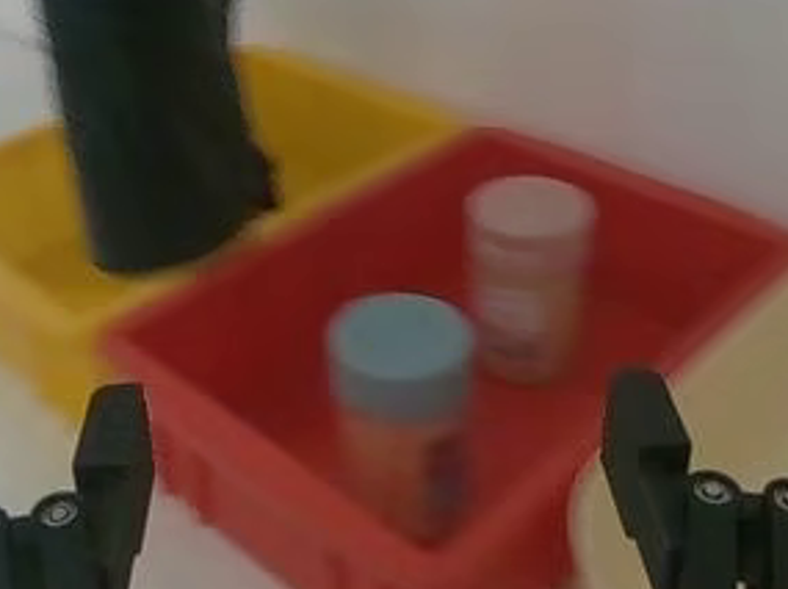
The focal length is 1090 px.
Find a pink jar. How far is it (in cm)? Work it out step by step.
Pixel: (529, 222)
Endpoints: (532, 178), (532, 382)
Apparent span = 382 - 178 = 204 px
Real span ~ 8.9 cm
Depth = focal length * real span / apparent span = 1090 * 8.9 / 204 = 47.6 cm
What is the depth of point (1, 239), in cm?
57.3
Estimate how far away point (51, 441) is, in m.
0.469
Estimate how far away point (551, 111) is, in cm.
55.3
